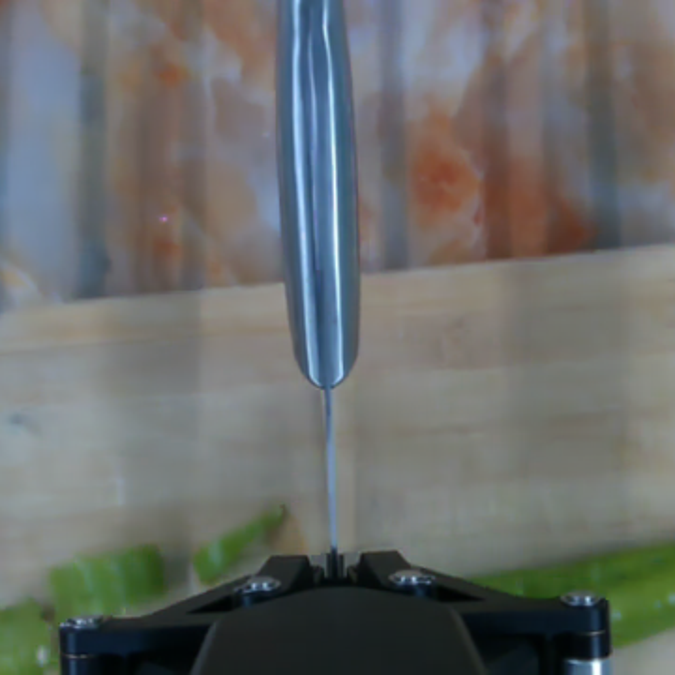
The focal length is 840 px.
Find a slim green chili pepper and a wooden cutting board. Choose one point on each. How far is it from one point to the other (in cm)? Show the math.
Slim green chili pepper: at (220, 554), depth ≈ 29.9 cm
Wooden cutting board: at (600, 402), depth ≈ 29.7 cm
Difference across the image ≈ 14.4 cm
Depth difference = 29.9 - 29.7 = 0.2 cm
Straight-line distance = √(difference across the image² + depth difference²) = √(14.4² + 0.2²) = 14.4 cm
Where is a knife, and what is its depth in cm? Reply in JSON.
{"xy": [317, 134], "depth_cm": 16.2}
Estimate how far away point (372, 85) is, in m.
0.34
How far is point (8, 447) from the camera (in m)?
0.31
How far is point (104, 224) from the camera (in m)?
0.34
